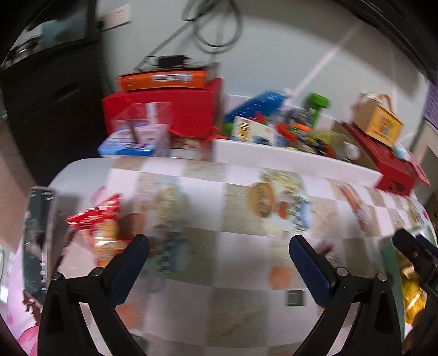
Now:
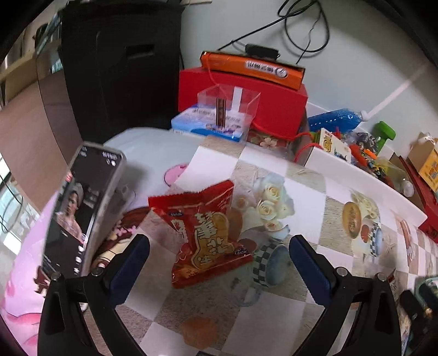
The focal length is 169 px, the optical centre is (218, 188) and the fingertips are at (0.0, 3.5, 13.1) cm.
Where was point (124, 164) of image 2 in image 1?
[58, 197]
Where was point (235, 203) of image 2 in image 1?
[138, 209]
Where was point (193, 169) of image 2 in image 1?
[107, 188]
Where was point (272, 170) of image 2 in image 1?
[168, 173]
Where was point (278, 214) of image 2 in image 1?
[174, 211]
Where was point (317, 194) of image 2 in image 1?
[214, 184]
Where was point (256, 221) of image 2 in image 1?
[157, 220]
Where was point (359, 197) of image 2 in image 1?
[274, 175]
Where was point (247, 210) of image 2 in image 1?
[148, 213]
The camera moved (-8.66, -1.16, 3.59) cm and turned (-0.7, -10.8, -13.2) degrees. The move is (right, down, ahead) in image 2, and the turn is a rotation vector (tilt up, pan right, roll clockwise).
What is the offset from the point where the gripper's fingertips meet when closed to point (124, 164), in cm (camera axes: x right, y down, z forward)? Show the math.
Same point in image 1: (58, 197)
Lens distortion: too large to triangulate
Depth ≈ 14.0 cm
Right of the camera ≈ -8.8 cm
Down from the camera ≈ -2.2 cm
From the fingertips = (right, down, depth) − fingertips = (-8.8, -2.2, 14.0) − (0.0, 3.5, 13.1) = (-8.8, -5.7, 0.9) cm
Would the fingertips close on that exact spot? no
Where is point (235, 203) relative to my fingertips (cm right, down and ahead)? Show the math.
Same point in image 1: (138, 209)
Lens distortion: too large to triangulate
Depth ≈ 18.6 cm
Right of the camera = (x − centre x) × depth ÷ focal length = (235 − 218) × 18.6 ÷ 169 = 1.9 cm
Down from the camera = (y − centre y) × depth ÷ focal length = (203 − 188) × 18.6 ÷ 169 = 1.7 cm
From the fingertips = (right, down, depth) − fingertips = (1.9, 1.7, 18.6) − (0.0, 3.5, 13.1) = (1.9, -1.8, 5.5) cm
Would the fingertips close on that exact spot? no
